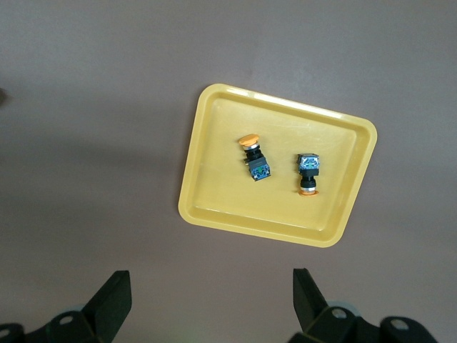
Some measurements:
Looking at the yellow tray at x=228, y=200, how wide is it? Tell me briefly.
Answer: Best guess: 33.1 cm.
